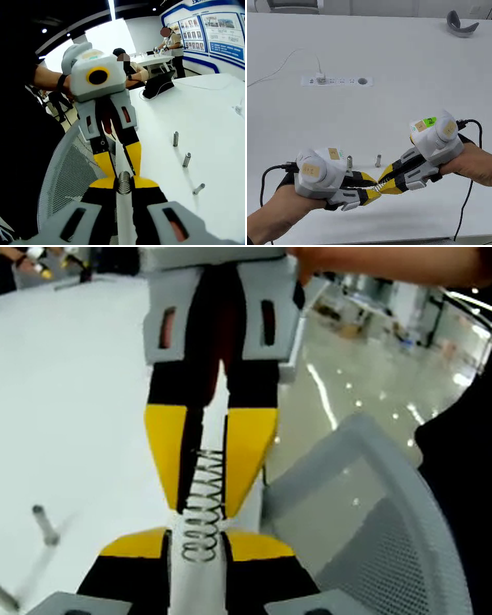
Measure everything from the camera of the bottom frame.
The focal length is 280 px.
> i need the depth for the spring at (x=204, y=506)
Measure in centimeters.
That's 11.7 centimetres.
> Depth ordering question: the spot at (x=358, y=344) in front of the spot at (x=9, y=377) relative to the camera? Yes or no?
no
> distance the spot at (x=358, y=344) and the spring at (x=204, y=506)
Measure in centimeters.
Estimated: 534.9 centimetres.
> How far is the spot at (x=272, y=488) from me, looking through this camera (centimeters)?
The camera is 36.2 centimetres from the spot at (x=272, y=488).
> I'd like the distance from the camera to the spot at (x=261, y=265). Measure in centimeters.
The depth is 12.8 centimetres.
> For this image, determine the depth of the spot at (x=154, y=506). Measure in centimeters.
Approximately 29.6 centimetres.
